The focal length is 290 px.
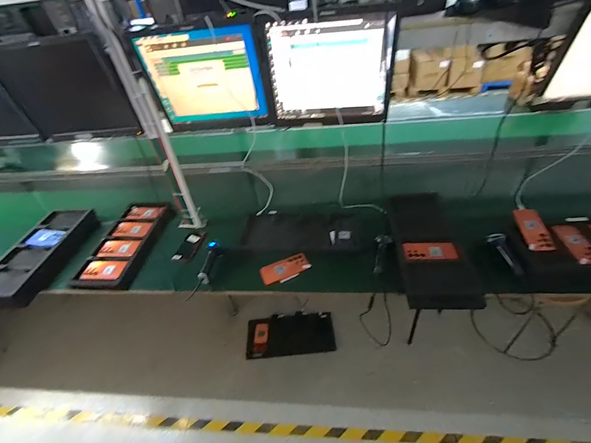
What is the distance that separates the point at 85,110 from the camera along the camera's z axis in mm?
1203

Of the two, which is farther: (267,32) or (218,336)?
(218,336)

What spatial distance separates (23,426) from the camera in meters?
1.428

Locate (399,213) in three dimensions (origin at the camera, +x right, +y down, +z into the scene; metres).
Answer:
(0.467, -0.036, 1.313)

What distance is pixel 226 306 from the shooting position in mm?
1610

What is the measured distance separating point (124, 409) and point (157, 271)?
79.4 cm

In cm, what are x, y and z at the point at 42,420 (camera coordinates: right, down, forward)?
(-121.8, 96.1, 141.5)

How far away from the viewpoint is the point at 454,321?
1410mm

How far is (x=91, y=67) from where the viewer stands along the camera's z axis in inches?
46.09

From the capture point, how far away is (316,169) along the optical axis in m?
1.538

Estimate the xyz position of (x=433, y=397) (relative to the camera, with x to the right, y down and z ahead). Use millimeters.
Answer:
(647, 829, 1378)

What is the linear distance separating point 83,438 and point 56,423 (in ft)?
0.614

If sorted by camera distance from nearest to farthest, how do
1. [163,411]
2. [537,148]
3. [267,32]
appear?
[267,32]
[163,411]
[537,148]

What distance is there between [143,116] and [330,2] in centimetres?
67.4

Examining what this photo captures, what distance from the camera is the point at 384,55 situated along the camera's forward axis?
2.563 ft

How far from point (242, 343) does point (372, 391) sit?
0.703m

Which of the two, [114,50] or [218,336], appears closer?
[114,50]

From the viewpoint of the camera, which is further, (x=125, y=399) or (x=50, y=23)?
(x=125, y=399)

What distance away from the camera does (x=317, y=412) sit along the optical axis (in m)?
1.338

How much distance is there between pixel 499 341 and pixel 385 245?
865 millimetres

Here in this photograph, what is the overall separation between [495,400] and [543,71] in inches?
51.26

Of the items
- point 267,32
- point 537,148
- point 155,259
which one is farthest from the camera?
point 537,148

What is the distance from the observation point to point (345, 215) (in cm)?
113.6
